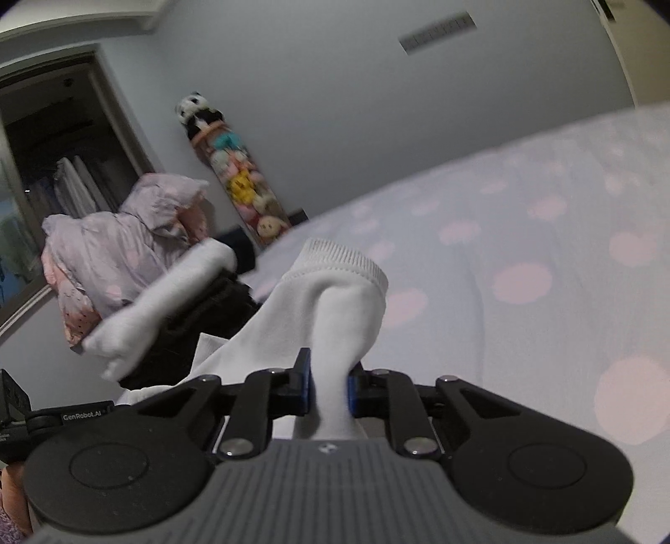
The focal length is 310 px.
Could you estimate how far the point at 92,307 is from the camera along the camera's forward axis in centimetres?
97.7

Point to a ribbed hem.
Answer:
(348,262)

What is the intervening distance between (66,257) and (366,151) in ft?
5.197

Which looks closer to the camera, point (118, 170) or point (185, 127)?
point (185, 127)

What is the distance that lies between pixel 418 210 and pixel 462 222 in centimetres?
17.1

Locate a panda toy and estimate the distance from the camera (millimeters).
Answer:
[195,111], 1663 millimeters

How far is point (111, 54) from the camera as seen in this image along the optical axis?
1.278 meters

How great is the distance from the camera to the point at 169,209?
4.492 feet

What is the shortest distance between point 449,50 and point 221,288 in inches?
62.03

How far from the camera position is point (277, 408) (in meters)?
0.093

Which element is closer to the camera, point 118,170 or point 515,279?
point 515,279

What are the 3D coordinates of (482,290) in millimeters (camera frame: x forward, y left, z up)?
(336, -179, -11)

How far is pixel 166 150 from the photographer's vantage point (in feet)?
5.330

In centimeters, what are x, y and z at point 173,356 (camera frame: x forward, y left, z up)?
(40.8, 22.6, -11.0)

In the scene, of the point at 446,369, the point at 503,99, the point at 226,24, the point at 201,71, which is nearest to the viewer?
the point at 446,369

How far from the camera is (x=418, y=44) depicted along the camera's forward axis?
1216 millimetres

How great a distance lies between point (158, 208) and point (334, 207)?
3.404 feet

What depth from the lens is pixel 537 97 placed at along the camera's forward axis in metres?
1.113

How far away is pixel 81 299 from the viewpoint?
0.950 meters
